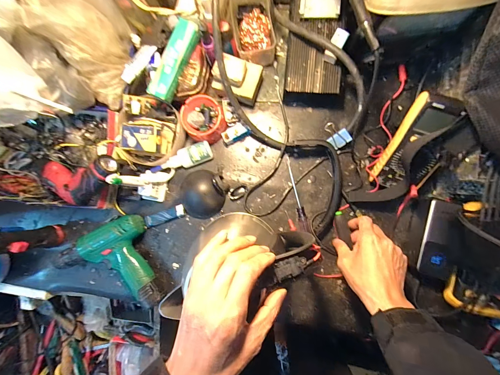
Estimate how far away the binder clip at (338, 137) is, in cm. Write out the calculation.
Edge pixels: (331, 144), (349, 132)
Physical span ≈ 4.1 cm
Span in pixels = sqrt((349 - 331)^2 + (144 - 132)^2) = 22 px
Focal length ≈ 240 px
Distance from the camera = focal length * physical span / span in pixels = 240 * 4.1 / 22 = 44.7 cm
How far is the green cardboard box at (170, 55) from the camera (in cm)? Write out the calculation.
Edge pixels: (192, 20), (157, 97)
Physical span ≈ 15.6 cm
Span in pixels = sqrt((192 - 157)^2 + (97 - 20)^2) = 85 px
Distance from the camera = focal length * physical span / span in pixels = 240 * 15.6 / 85 = 44.0 cm
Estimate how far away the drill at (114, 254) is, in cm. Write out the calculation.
Edge pixels: (57, 265), (150, 265)
Physical span ≈ 18.1 cm
Span in pixels = 150 - 57 = 93 px
Distance from the camera = focal length * physical span / span in pixels = 240 * 18.1 / 93 = 46.7 cm
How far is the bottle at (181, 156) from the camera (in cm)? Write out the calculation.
Edge pixels: (151, 171), (211, 148)
Physical span ≈ 12.9 cm
Span in pixels = sqrt((211 - 151)^2 + (171 - 148)^2) = 64 px
Distance from the camera = focal length * physical span / span in pixels = 240 * 12.9 / 64 = 48.4 cm
